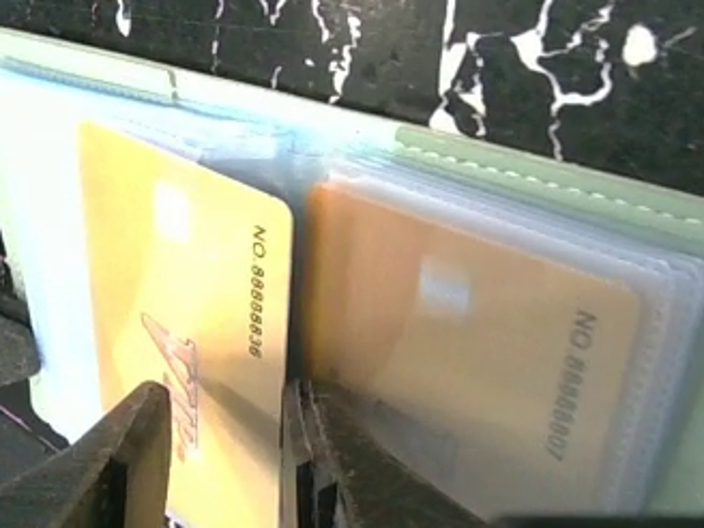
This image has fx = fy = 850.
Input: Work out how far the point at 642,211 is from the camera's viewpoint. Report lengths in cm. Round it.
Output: ~11 cm
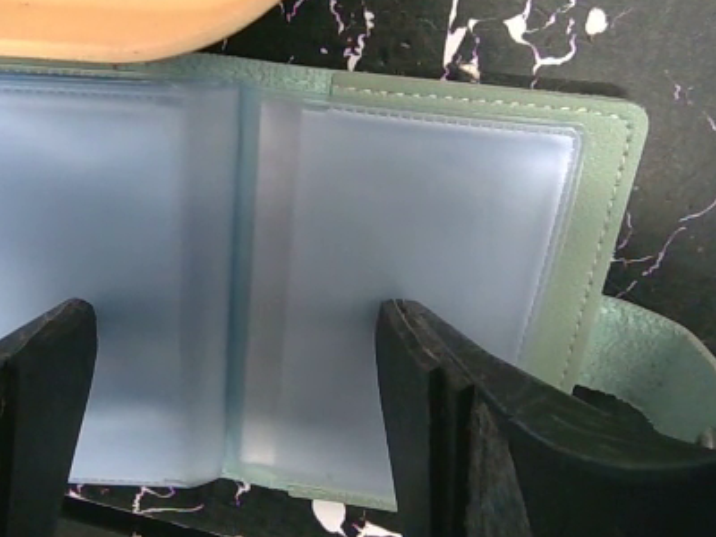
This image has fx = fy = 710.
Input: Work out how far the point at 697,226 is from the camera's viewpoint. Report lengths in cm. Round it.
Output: ~15 cm
